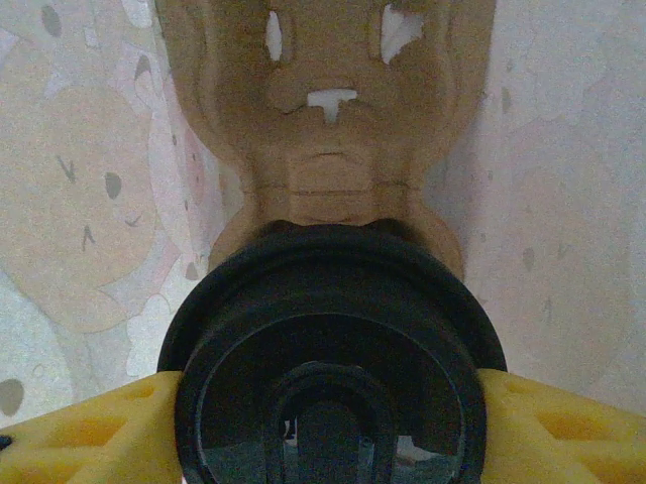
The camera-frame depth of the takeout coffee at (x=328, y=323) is 0.081 meters.
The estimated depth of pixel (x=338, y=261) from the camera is 0.090 meters.
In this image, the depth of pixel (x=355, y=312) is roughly 0.078 meters.
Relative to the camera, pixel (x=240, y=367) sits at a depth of 0.082 meters.
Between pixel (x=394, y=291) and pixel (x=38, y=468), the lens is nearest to pixel (x=38, y=468).
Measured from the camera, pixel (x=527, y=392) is 0.078 meters away.
